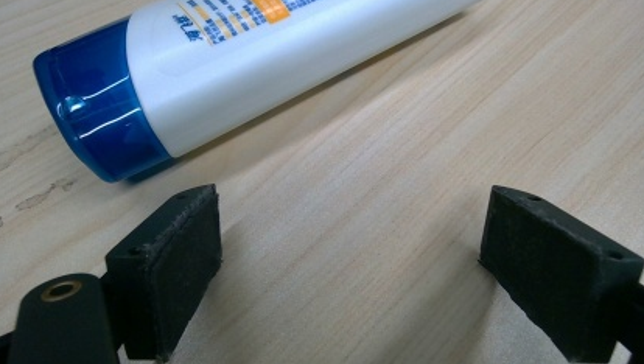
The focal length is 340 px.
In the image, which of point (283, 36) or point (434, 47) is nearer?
point (283, 36)

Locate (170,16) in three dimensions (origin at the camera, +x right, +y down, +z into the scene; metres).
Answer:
(-0.046, -0.051, 0.103)

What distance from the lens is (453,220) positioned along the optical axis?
0.11 metres

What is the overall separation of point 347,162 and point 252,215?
38 mm

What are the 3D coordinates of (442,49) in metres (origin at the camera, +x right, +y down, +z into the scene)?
(0.053, -0.058, 0.147)

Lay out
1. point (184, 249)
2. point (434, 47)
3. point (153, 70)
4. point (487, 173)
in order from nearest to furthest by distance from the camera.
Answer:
1. point (184, 249)
2. point (153, 70)
3. point (487, 173)
4. point (434, 47)

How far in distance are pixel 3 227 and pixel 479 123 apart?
16.8cm

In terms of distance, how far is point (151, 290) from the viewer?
0.06m

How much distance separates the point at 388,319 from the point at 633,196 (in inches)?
3.76

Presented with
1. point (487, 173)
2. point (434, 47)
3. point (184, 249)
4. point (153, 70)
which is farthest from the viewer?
point (434, 47)

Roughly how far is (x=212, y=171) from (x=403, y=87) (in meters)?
0.08

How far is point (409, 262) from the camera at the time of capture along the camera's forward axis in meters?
0.10

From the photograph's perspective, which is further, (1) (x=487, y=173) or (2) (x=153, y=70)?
(1) (x=487, y=173)

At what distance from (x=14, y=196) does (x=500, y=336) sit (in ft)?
0.52

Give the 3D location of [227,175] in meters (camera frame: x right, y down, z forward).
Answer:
(-0.033, -0.002, 0.118)

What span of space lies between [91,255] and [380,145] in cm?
10.2

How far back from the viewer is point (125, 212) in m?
0.11

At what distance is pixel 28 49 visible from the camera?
147 millimetres

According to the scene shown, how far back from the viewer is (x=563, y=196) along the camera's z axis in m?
0.11

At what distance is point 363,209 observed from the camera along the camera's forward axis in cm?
11.2

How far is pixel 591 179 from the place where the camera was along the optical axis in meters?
0.12

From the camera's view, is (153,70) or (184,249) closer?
(184,249)

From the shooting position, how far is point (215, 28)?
0.10 m
